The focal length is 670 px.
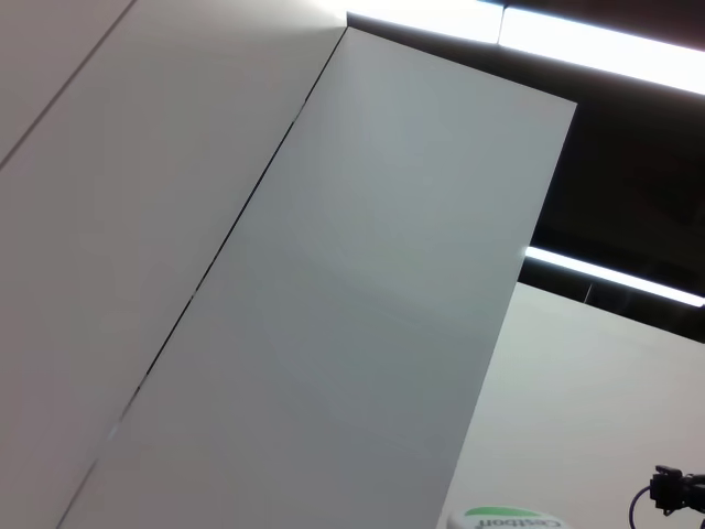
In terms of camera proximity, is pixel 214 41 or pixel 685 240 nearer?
pixel 214 41

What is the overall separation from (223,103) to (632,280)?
2.601 m

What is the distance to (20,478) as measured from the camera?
2.198 feet

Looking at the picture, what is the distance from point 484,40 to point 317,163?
1.049m

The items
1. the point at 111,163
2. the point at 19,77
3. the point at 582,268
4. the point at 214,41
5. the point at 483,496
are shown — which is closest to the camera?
the point at 19,77

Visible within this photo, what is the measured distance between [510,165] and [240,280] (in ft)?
1.453

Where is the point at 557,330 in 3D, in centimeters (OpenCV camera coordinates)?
(81.9, 24.2, 259.9)

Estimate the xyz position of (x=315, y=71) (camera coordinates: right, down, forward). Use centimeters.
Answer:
(-4.6, -30.5, 104.4)

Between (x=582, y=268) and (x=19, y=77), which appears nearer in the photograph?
(x=19, y=77)

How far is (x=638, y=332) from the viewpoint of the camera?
8.604 feet

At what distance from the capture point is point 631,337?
2.609 m

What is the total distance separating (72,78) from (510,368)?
2.202m

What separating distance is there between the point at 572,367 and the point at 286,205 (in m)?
1.879

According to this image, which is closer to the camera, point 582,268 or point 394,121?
point 394,121

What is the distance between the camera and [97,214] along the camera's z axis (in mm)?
643

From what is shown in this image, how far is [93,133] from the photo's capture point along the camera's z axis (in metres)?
0.598

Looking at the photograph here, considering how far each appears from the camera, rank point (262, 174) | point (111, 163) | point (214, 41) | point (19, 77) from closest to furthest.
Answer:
point (19, 77) < point (111, 163) < point (214, 41) < point (262, 174)

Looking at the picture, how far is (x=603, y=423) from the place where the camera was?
8.024ft

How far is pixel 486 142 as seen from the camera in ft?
3.407

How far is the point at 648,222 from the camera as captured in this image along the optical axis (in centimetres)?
315.5

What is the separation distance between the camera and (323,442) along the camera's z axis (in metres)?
0.825

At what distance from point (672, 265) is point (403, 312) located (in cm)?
289.9

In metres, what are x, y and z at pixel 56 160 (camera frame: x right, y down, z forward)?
(-0.240, -0.089, 0.564)
